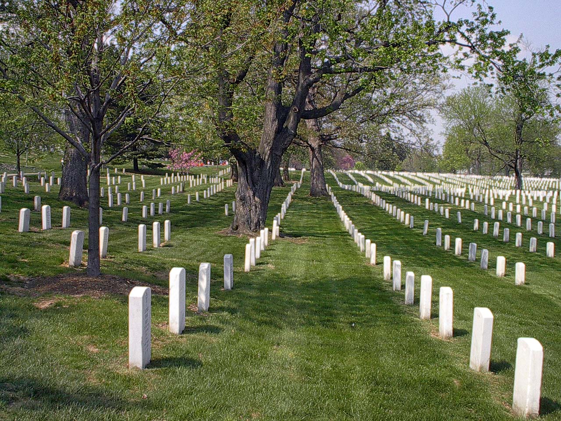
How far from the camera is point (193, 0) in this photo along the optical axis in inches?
404

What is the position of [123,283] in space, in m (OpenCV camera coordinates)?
(-2.97, 1.39, 9.70)

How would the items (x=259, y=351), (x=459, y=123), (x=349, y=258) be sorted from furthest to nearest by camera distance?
1. (x=459, y=123)
2. (x=349, y=258)
3. (x=259, y=351)

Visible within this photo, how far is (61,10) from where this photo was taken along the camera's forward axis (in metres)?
10.1

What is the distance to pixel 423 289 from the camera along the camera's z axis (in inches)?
365

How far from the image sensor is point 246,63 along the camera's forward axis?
54.5ft

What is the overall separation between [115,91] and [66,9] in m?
1.76

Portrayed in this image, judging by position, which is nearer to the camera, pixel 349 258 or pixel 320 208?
pixel 349 258

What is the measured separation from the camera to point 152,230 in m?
18.3

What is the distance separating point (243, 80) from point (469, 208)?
2164cm

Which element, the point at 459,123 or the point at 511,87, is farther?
the point at 459,123

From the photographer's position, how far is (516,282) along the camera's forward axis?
14758 millimetres

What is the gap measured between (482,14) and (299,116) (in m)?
7.26

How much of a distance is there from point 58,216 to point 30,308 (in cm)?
1283

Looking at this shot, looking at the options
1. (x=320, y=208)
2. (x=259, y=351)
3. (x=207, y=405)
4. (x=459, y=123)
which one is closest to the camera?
(x=207, y=405)

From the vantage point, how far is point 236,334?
768cm

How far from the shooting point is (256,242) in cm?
1547

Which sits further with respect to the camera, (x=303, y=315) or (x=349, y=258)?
(x=349, y=258)

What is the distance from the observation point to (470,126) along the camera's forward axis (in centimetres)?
5100

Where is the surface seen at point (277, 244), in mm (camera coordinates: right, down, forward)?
(-124, 1262, 19328)

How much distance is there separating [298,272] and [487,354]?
7.75 metres

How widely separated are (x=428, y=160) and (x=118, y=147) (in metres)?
44.9

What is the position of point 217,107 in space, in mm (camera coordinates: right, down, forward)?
(-1604, -2633, 13094)
